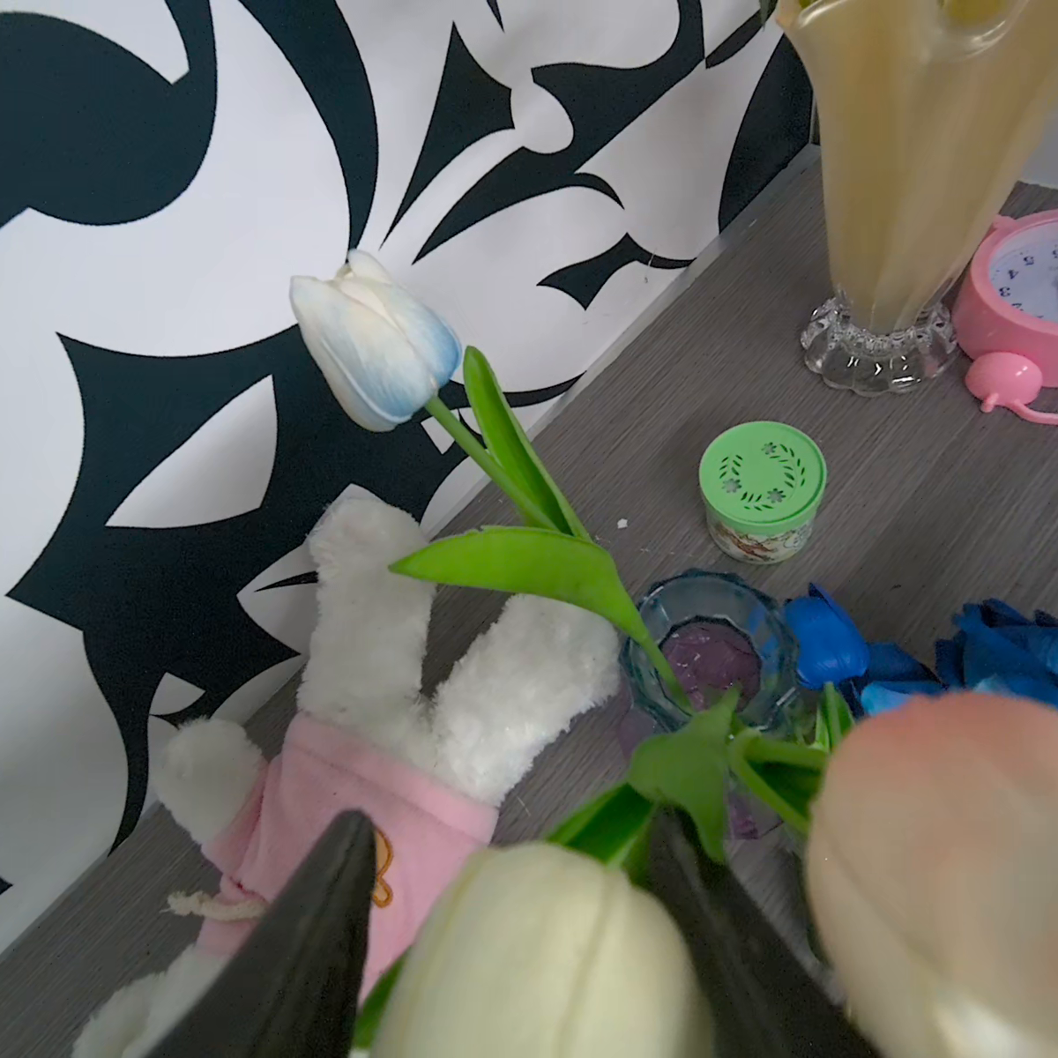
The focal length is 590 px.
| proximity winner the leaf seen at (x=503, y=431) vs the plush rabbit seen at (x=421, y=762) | The leaf. |
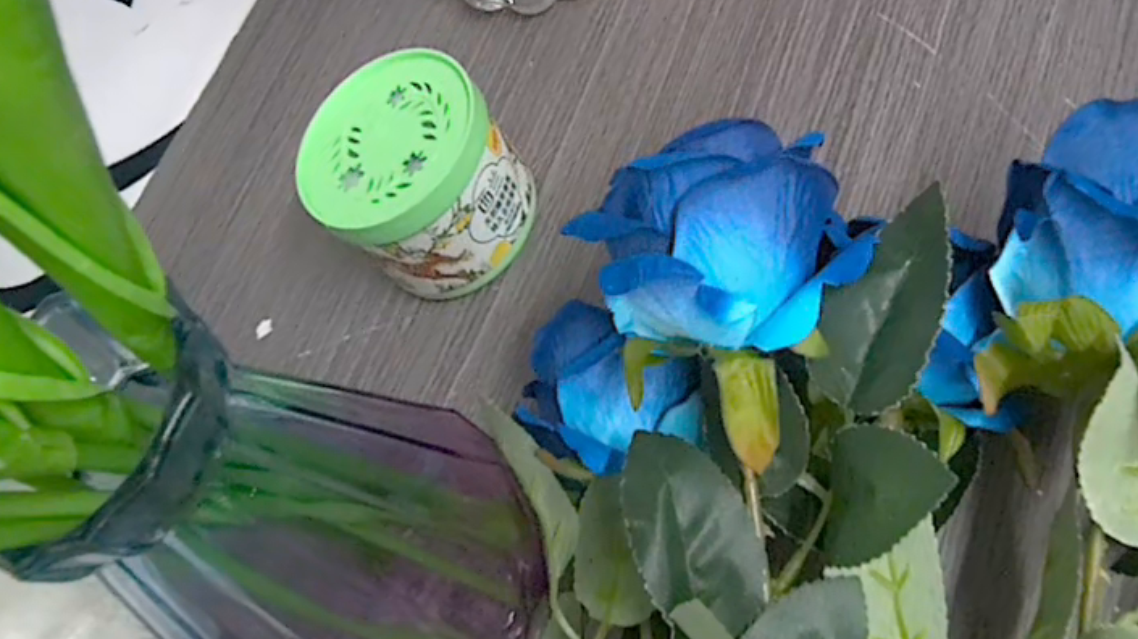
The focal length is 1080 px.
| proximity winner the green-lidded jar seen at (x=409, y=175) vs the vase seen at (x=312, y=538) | The vase. |
